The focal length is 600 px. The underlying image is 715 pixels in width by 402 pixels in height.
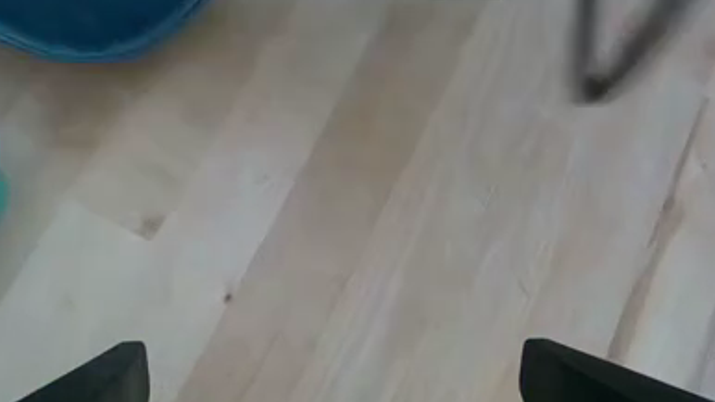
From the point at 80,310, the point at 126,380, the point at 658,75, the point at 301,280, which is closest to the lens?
the point at 126,380

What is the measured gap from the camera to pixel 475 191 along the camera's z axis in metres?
0.332

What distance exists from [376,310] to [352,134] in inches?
3.64

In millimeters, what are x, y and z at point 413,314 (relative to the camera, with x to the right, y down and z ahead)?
(28, 57, 305)

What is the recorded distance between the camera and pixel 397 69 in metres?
0.339

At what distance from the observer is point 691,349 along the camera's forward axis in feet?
1.125

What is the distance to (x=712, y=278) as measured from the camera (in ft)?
1.174

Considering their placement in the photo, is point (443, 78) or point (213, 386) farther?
point (443, 78)

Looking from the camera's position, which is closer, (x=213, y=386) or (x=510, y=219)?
(x=213, y=386)

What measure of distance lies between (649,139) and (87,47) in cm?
30.7

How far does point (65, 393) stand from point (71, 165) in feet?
0.742

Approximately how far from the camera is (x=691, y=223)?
36.4cm

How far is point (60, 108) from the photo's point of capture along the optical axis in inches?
11.10

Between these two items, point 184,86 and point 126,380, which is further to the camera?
point 184,86

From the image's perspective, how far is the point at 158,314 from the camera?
0.270m

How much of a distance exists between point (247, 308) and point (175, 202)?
6.3cm

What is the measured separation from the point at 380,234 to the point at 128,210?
0.126m

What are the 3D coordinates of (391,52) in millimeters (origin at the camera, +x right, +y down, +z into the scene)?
(17, -80, 340)

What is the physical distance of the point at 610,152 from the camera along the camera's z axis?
361 millimetres

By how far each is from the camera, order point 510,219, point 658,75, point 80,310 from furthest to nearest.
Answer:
point 658,75
point 510,219
point 80,310

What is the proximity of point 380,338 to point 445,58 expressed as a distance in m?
0.159

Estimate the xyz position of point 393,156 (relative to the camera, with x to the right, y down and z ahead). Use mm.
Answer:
(18, -23, 324)

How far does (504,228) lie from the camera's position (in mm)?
331
